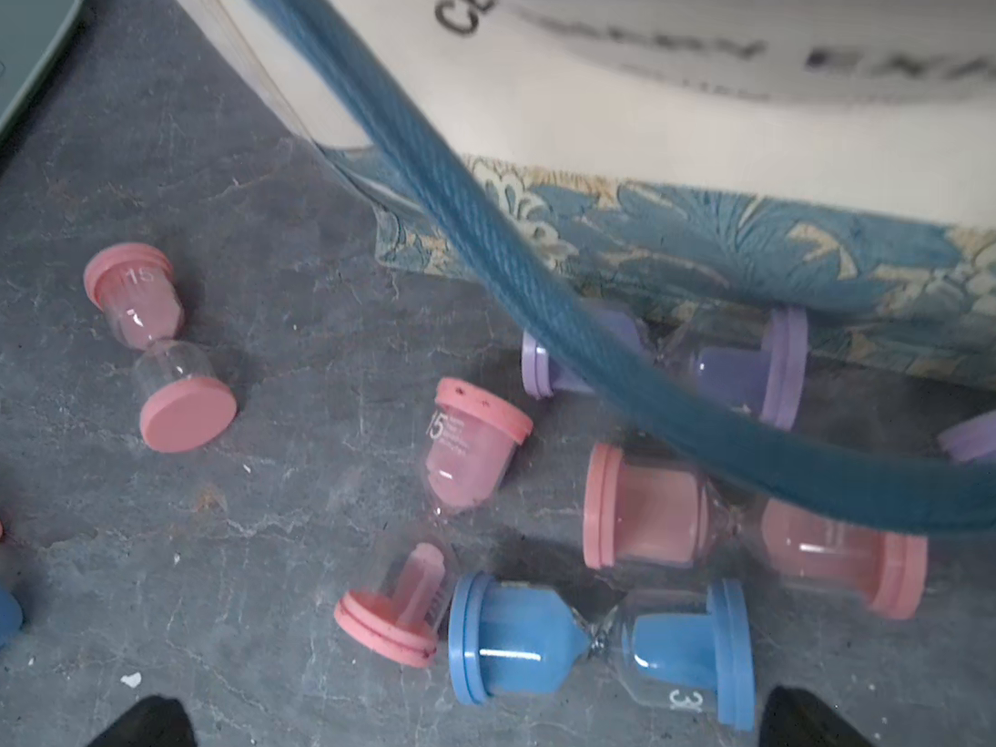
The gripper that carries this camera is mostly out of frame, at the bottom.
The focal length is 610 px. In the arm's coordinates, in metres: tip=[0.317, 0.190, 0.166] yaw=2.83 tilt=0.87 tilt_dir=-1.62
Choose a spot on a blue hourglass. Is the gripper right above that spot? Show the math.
Blue hourglass: at (597, 650)
Going straight down, the gripper lands at: (595, 668)
Gap right in the image ≈ 0.001 m
Gap up in the image ≈ 0.006 m
Image right, in the arm's axes = (cos(yaw), sin(yaw)) = (cos(2.83), sin(2.83)) = (-0.952, 0.307)
Image up, in the arm's axes = (-sin(yaw), cos(yaw)) = (-0.307, -0.952)
Move = gap right * image right + gap up * image up = 0.001 * (-0.952, 0.307) + 0.006 * (-0.307, -0.952) = (-0.003, -0.005) m
Goal = tip + move = (0.317, 0.190) + (-0.003, -0.005) = (0.314, 0.185) m
Distance to move = sqrt((-0.003)^2 + (-0.005)^2) = 0.006 m
Lined up (within 0.02 m)? 0.006 < 0.02, so yes
